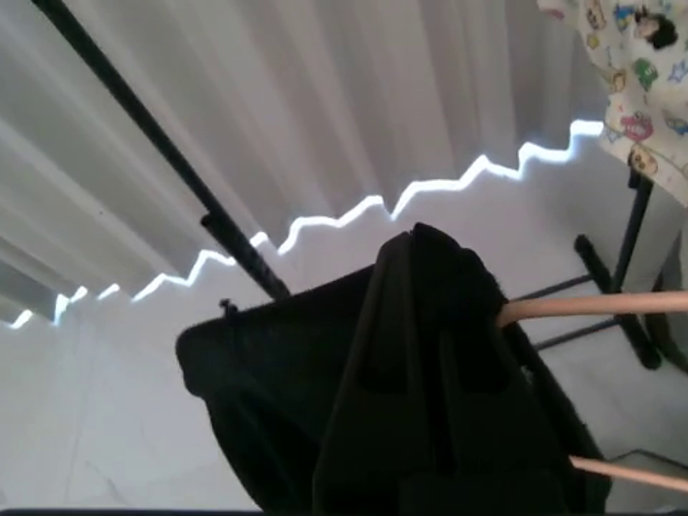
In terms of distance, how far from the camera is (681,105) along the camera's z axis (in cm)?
59.5

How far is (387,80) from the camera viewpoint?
4.052ft

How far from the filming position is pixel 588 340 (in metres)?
1.12

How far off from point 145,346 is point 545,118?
1448mm

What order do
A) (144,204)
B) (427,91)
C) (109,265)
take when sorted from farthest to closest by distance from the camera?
1. (109,265)
2. (144,204)
3. (427,91)

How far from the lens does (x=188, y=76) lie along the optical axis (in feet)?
3.70

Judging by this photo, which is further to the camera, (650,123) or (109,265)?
(109,265)

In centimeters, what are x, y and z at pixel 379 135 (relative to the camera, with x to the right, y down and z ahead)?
(10.7, -36.1, 137.3)

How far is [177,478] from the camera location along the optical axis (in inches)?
50.31

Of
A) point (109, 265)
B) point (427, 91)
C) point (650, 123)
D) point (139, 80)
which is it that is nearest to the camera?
point (650, 123)

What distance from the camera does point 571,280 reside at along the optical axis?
1218 mm

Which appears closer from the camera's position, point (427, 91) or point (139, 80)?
point (139, 80)

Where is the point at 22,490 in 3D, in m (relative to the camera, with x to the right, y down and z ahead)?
(-0.932, 0.679, 1.400)

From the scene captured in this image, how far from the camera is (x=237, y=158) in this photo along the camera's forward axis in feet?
4.44

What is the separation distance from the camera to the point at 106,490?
131.9 cm

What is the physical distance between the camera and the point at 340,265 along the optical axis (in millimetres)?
1480

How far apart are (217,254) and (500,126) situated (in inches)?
40.07

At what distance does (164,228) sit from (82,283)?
40.5 cm

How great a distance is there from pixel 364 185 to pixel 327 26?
0.55m

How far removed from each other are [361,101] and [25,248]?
1128mm

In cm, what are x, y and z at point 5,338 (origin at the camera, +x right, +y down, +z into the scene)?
(-121.3, 29.2, 173.5)

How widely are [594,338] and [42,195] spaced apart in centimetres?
152.1

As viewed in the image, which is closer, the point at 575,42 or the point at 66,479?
the point at 575,42
